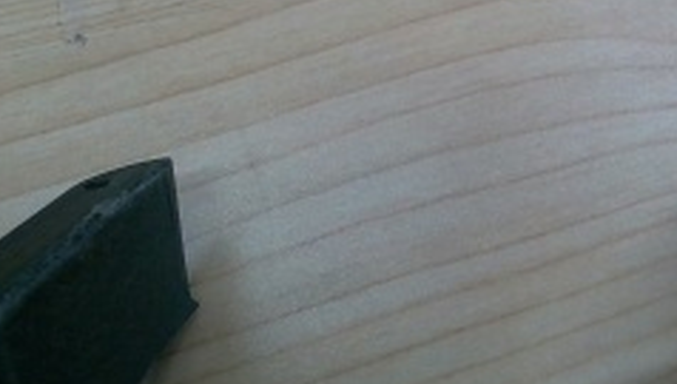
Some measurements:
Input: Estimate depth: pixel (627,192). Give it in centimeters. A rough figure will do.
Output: ~10 cm
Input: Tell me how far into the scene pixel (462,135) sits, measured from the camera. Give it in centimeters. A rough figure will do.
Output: ~11 cm
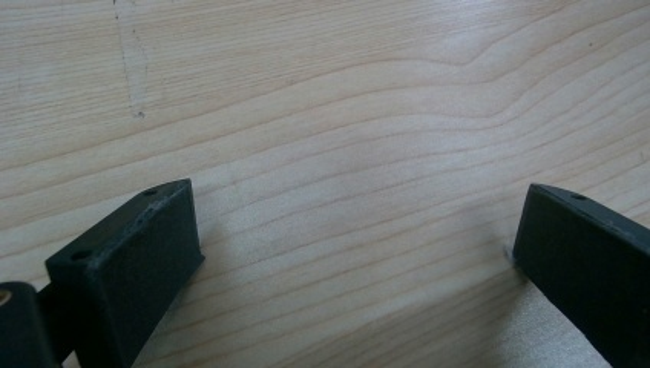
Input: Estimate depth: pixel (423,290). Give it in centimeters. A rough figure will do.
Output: ~9 cm
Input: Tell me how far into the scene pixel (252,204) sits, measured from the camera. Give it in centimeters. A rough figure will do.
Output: ~11 cm
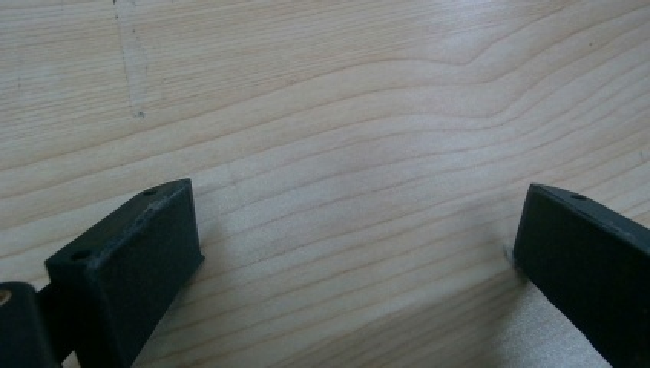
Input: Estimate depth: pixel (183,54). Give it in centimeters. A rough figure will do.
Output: ~13 cm
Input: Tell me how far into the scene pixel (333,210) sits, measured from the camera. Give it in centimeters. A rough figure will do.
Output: ~10 cm
